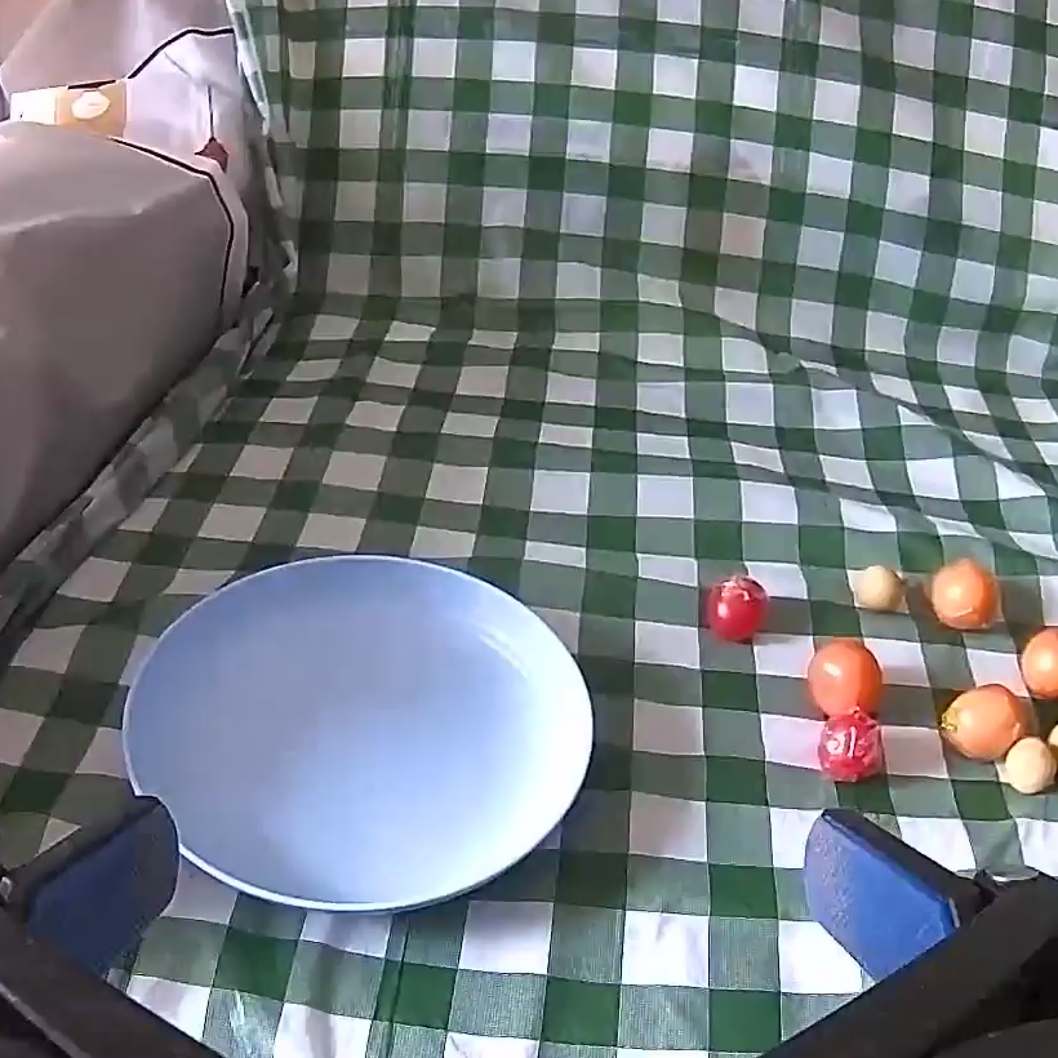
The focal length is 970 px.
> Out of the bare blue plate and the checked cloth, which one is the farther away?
checked cloth
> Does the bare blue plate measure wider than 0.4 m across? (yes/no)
No
